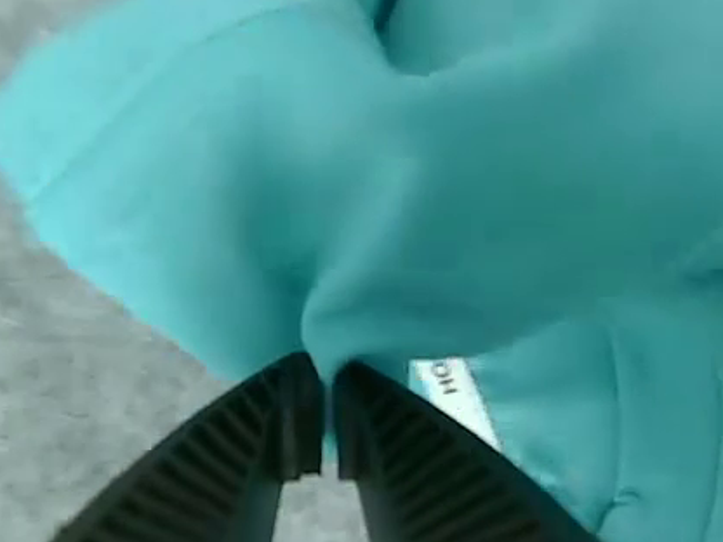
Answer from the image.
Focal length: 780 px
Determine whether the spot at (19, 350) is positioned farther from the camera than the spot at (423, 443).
Yes
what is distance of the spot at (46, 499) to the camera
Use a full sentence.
The camera sees the spot at (46, 499) at a depth of 0.186m.
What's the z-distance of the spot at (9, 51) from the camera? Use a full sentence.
Along the camera's viewing axis, the spot at (9, 51) is 0.174m out.
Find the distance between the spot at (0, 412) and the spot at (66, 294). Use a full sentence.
The straight-line distance between the spot at (0, 412) and the spot at (66, 294) is 0.033m.
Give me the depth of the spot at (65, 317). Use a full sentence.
From where the picture was taken, the spot at (65, 317) is about 0.179m away.
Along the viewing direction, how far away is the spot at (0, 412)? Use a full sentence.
The depth of the spot at (0, 412) is 0.185m.
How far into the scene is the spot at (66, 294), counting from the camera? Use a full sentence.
The range from the camera to the spot at (66, 294) is 0.179m.
